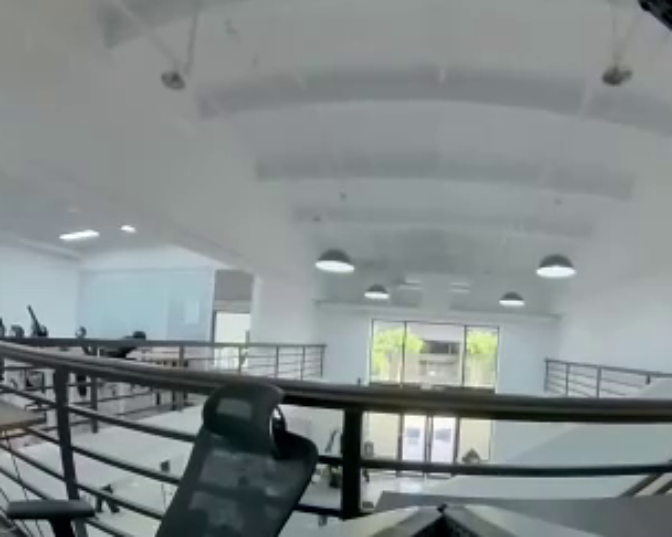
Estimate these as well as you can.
From the viewpoint of this photo, the white ceiling at (445, 100) is 3.38 metres away.
The camera sees the surface at (670, 445) at a depth of 1.55 metres.
Depth comparison of the surface at (363, 261) and the surface at (460, 164): the farther is the surface at (363, 261).
The 3D distance between the surface at (496, 208) and the white ceiling at (445, 100) comes to 2.73 metres.
The camera sees the surface at (496, 208) at a depth of 5.43 metres.
Taking depth into account, the surface at (155, 292) and the surface at (359, 365) are 4.60 metres apart.
